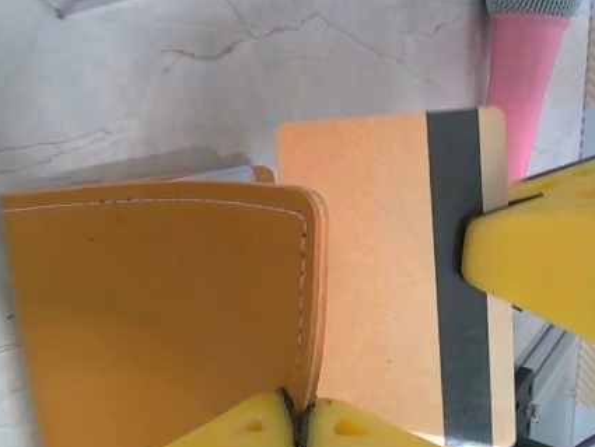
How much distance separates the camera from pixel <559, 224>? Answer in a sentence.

Its depth is about 0.12 m.

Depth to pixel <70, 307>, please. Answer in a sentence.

The camera is 0.11 m from pixel <70, 307>.

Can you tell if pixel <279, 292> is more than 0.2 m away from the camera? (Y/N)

N

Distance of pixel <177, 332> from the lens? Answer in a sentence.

That's 0.11 m.

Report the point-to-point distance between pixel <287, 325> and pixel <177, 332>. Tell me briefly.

About 0.03 m apart.

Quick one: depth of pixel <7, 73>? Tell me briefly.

Somewhere near 0.11 m.

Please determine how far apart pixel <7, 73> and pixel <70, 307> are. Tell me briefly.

Estimated: 0.05 m.

